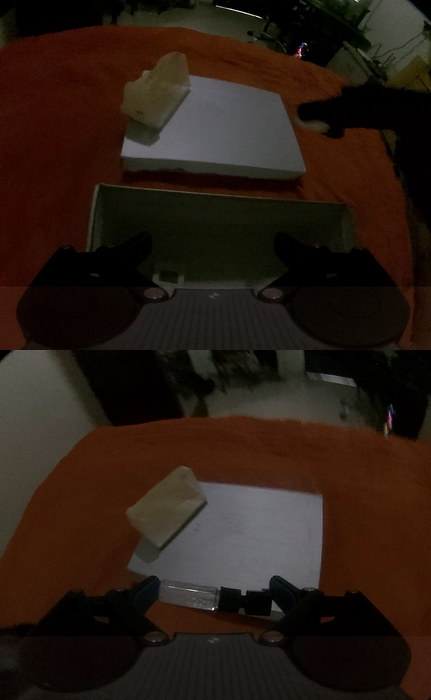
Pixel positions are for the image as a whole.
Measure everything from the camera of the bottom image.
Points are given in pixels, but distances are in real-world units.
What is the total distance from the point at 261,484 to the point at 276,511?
12.5 centimetres

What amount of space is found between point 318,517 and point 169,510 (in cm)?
28.6

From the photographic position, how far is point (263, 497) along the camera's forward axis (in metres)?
0.394

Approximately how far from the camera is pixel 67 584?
1.399ft

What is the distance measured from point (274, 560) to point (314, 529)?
0.099m

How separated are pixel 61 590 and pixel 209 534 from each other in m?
0.453

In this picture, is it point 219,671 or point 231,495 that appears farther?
point 231,495

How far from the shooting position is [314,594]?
89 millimetres

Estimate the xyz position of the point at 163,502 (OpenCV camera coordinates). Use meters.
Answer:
(-0.106, -0.064, 0.366)

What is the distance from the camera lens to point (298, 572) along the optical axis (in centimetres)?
30.7

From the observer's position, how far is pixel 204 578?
330 mm

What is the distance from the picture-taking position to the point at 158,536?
1.194 feet

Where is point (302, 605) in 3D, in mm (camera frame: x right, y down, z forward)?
(37, 31, 81)

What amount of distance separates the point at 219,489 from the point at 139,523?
0.183m

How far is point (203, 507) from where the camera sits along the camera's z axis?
403 mm

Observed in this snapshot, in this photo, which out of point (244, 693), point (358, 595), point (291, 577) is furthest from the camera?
point (291, 577)

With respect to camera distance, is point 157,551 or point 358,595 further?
point 157,551

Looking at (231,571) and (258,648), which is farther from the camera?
(231,571)

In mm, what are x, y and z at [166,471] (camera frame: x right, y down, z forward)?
(-161, -198, 566)

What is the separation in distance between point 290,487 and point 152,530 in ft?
1.076

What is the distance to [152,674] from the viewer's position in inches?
1.55

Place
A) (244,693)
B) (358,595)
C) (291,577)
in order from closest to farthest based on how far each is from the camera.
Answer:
(244,693) < (358,595) < (291,577)

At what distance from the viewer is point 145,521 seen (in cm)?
35.5
